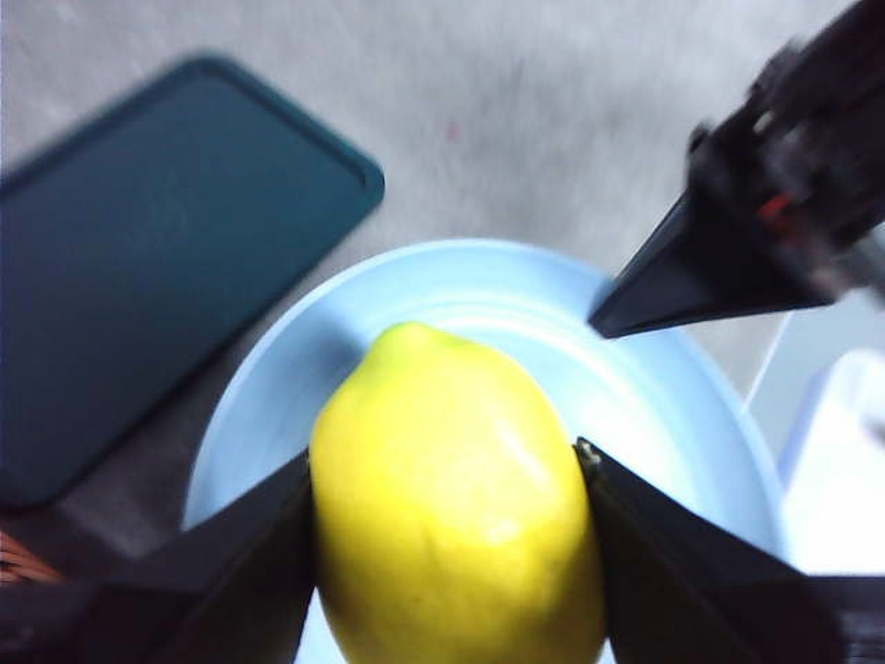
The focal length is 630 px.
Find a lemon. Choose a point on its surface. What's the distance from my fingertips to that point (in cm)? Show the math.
Where the fingertips would meet: pixel (452, 459), depth ≈ 13.3 cm
Lemon: pixel (459, 556), depth ≈ 9.4 cm
Forward = object depth - fingertip depth = 9.4 - 13.3 = -3.9 cm
Right of the fingertips ≈ 0.1 cm
Down from the fingertips ≈ 0.7 cm
Distance = √(forward² + right² + down²) = √((-3.9)² + 0.1² + 0.7²) = 4.0 cm
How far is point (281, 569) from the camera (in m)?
0.10
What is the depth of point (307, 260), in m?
0.36
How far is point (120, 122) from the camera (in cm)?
37.6
